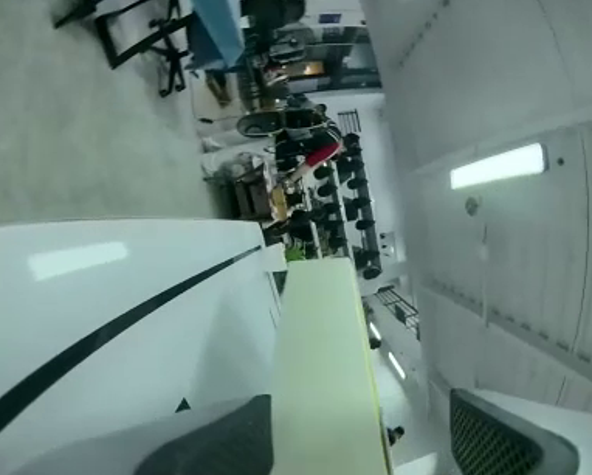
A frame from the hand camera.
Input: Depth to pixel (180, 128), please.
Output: Roughly 208.0 cm.
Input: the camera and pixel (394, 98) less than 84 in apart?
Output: no
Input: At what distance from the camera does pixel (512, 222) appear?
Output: I'd say 169.8 cm.
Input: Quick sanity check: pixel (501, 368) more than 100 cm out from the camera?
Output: yes
